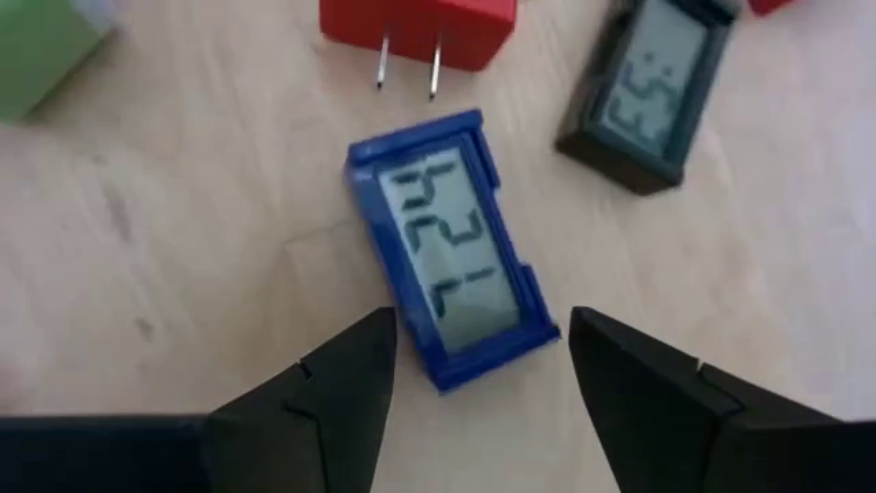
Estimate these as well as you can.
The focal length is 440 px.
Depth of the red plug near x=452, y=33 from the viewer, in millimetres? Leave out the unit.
110

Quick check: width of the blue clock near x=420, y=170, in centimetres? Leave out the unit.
3.2

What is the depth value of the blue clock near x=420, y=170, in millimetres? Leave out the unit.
111

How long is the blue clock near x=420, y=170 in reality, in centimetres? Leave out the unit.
6.2

